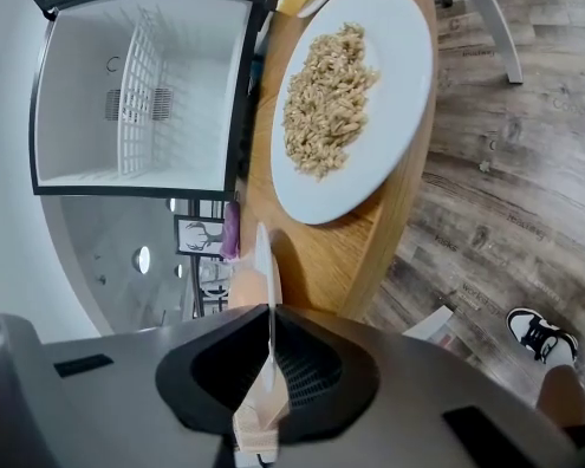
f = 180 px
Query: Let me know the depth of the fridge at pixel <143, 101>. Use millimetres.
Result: Looks like 271 mm.
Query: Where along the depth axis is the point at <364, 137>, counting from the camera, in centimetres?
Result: It's roughly 6.9 cm from the lens.
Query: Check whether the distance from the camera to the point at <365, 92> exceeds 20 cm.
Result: No
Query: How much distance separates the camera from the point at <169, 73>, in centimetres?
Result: The camera is 29.9 cm from the point at <169, 73>.
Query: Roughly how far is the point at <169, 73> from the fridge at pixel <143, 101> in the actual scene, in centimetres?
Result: approx 11.7 cm
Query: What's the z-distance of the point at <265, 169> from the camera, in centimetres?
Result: I'd say 23.3 cm.
